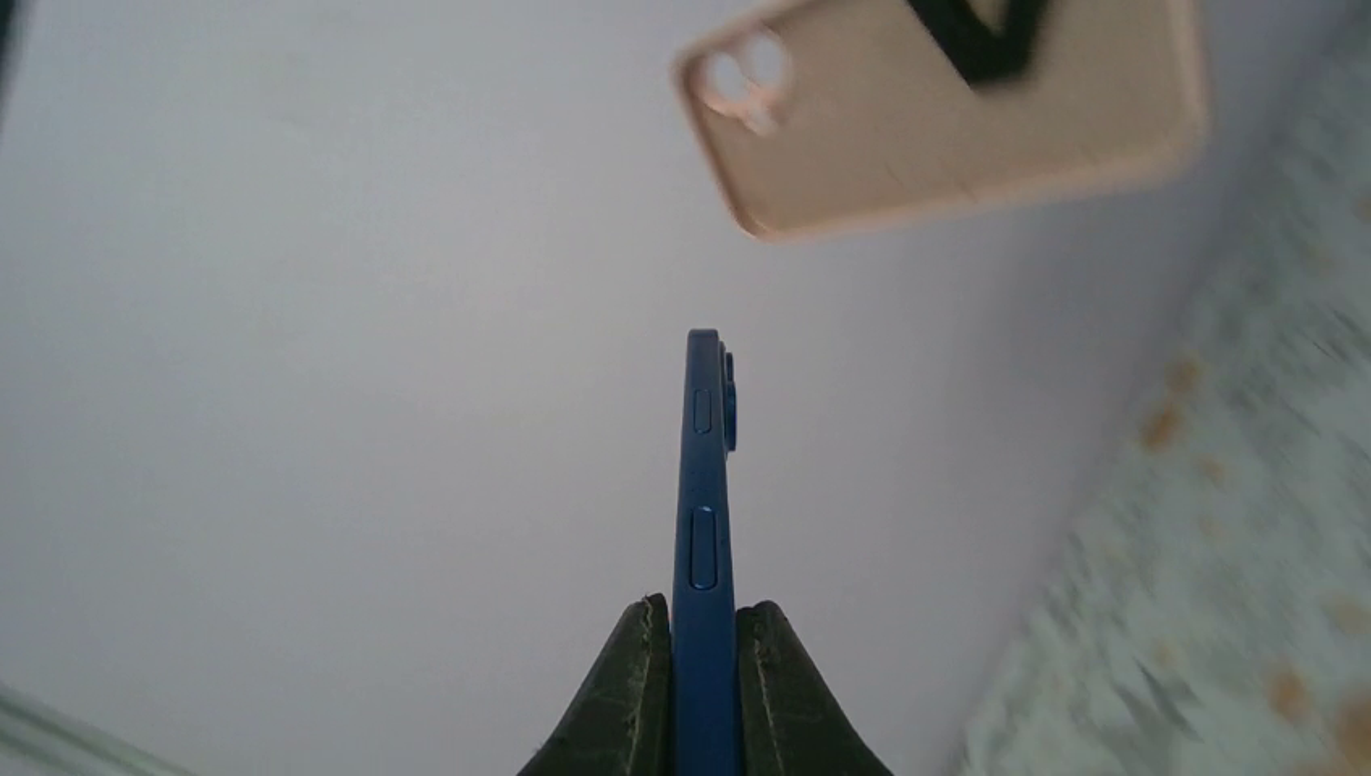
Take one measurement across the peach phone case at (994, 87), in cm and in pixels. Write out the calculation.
True span ≈ 15.2 cm
Edges: (696, 133), (1202, 56)
Span in the image = sqrt((1202 - 696)^2 + (133 - 56)^2) = 512 px
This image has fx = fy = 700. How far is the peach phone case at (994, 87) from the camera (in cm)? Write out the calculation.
Distance = focal length * true span / span in the image = 700 * 15.2 / 512 = 20.8 cm
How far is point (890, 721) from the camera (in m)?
0.579
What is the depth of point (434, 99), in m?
0.536
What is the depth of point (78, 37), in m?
0.549
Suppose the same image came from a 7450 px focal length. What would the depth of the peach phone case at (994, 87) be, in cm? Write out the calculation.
Distance = focal length * true span / span in the image = 7450 * 15.2 / 512 = 221.2 cm
